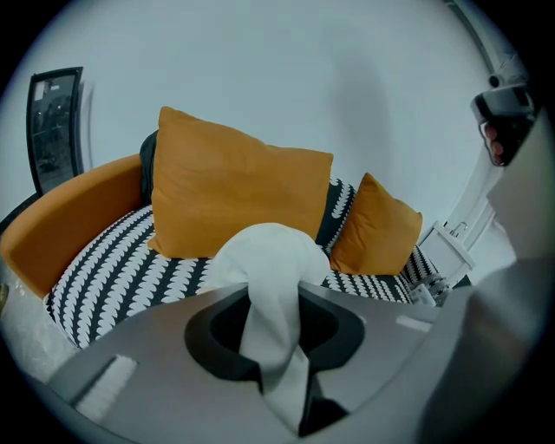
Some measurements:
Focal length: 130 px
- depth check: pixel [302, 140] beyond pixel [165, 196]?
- Yep.
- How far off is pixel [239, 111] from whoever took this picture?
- 41.6 centimeters.
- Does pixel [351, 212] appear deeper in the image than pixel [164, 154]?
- Yep.
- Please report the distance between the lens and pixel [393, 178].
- 55.6 centimeters.
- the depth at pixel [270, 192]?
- 30.7 centimeters.
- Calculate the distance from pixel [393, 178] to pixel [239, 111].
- 81.4 centimeters.
